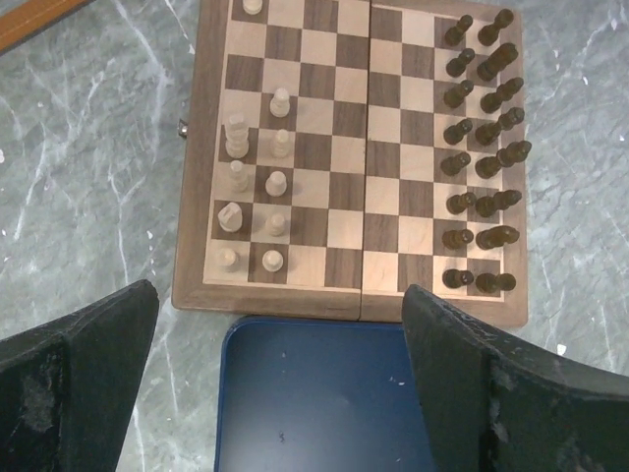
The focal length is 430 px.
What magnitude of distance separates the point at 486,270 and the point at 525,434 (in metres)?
0.303

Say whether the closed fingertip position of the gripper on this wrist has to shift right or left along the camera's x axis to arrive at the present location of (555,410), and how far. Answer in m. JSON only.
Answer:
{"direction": "right", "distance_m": 0.048}

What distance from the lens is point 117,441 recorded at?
0.375 ft

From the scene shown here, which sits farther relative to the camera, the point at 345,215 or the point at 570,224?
the point at 570,224

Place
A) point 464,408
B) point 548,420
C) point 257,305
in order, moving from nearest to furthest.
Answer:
point 548,420 → point 464,408 → point 257,305

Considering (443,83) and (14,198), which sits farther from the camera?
(443,83)

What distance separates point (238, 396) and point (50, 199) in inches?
8.52

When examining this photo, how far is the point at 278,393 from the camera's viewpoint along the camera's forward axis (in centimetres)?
33.4

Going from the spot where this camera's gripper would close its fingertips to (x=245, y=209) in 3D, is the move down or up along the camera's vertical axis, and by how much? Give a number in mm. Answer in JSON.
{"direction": "up", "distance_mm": 39}

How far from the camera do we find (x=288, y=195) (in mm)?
336

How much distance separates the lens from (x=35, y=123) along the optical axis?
334 mm

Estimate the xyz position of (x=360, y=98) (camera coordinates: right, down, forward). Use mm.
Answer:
(38, -115, 358)

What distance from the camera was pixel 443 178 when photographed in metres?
0.361

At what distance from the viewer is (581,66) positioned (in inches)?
17.04

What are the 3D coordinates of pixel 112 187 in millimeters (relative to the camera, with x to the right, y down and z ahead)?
(-165, -40, 337)

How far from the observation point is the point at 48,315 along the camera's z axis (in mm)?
315

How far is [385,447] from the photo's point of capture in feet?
1.127

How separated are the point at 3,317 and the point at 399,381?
31.6 centimetres

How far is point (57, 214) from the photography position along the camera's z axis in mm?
327

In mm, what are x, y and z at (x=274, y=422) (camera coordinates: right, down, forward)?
(-32, 146, 331)

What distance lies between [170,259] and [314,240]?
0.117m

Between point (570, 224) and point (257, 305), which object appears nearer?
point (257, 305)

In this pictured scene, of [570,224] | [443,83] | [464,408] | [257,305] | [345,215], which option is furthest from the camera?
[570,224]

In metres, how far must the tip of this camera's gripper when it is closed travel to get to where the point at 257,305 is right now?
0.176

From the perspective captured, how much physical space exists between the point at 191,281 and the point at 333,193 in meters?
0.130

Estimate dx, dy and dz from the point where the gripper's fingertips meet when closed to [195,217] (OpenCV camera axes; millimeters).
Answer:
(-79, -32, 172)

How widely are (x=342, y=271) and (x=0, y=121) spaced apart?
30.1cm
